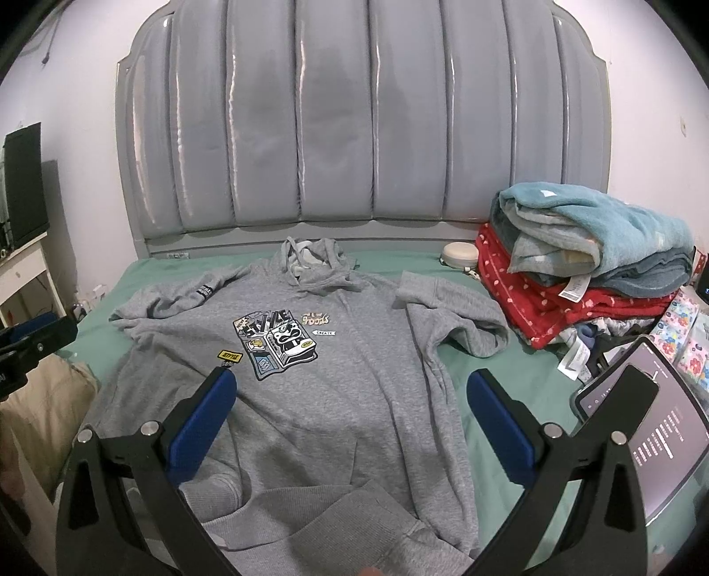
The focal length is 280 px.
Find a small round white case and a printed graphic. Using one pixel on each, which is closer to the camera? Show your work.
Small round white case: pixel (458, 254), depth ≈ 58.0 cm
Printed graphic: pixel (277, 339), depth ≈ 40.9 cm
Compare the depths: 40.9 < 58.0
Closer: printed graphic
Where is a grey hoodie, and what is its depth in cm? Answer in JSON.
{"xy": [345, 376], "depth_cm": 34.4}
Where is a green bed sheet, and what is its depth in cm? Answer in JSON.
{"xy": [509, 376], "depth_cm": 34.0}
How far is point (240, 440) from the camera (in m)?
0.249
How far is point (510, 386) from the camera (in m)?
0.326
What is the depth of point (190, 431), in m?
0.069
